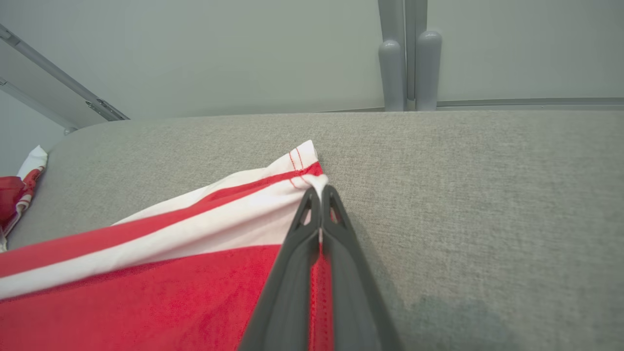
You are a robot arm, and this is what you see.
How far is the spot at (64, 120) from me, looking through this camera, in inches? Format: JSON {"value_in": 25.8}
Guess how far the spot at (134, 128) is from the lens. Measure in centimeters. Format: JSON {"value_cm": 29.6}
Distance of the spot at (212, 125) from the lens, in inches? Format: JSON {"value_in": 9.7}
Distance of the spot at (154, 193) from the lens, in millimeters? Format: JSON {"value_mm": 207}
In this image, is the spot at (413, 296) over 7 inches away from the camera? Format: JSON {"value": false}
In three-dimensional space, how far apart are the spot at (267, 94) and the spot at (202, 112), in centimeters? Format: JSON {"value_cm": 23.9}
